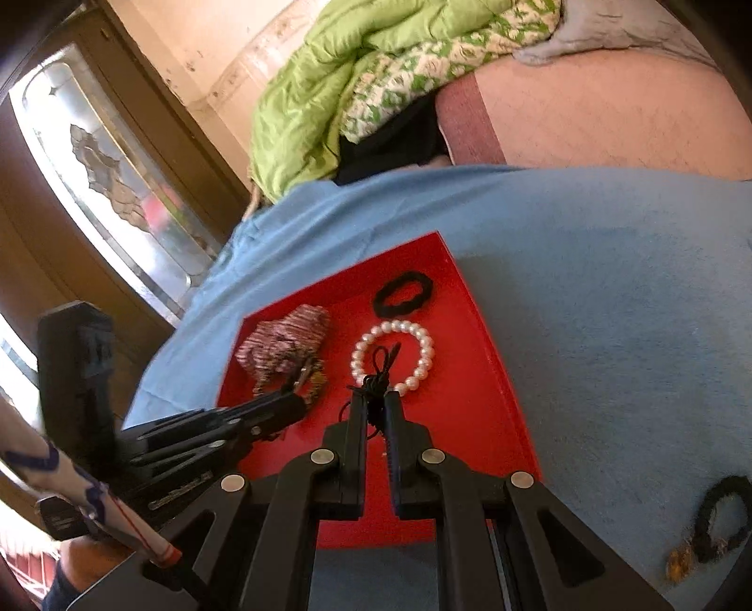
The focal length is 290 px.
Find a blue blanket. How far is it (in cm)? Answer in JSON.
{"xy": [609, 283], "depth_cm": 16.6}
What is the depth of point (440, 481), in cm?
6.8
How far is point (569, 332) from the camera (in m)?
0.165
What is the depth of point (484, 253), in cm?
25.9
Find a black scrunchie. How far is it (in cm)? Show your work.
Location: (408, 306)
Endpoints: (374, 312), (430, 279)
Size in the image = sqrt((430 - 374)^2 + (312 - 279)^2) = 65 px
Physical size ≈ 5.9 cm
Depth = focal length * physical size / size in the image = 290 * 5.9 / 65 = 26.3 cm
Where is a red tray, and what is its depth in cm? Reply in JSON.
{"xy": [468, 408], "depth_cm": 16.8}
